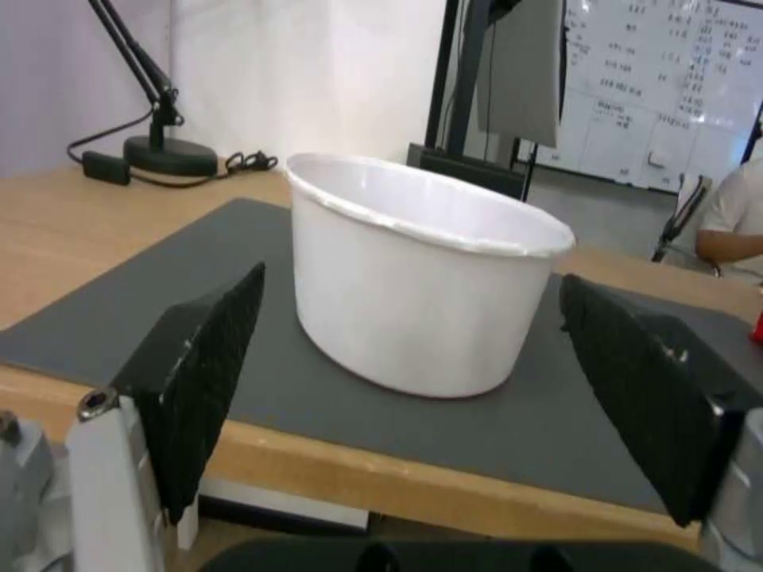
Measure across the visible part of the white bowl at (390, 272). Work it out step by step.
Real span ≈ 17.6 cm
Opposite edges: (293, 242), (532, 318)
Span in the image = √((532 - 293)² + (318 - 242)²) = 251 px
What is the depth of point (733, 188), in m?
1.795
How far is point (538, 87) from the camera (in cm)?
170.7
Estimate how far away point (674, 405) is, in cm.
8.1
